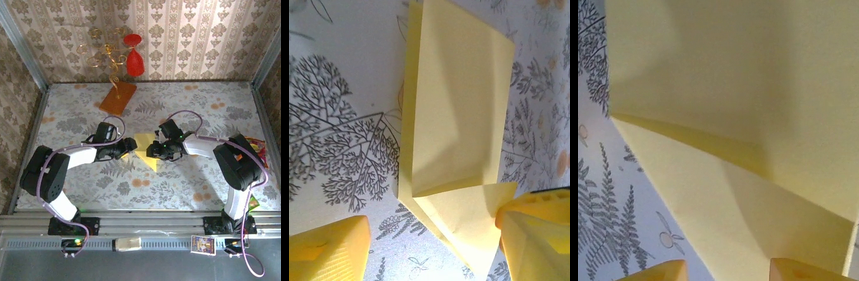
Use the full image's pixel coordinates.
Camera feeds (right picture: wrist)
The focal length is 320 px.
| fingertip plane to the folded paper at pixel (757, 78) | 0.027 m |
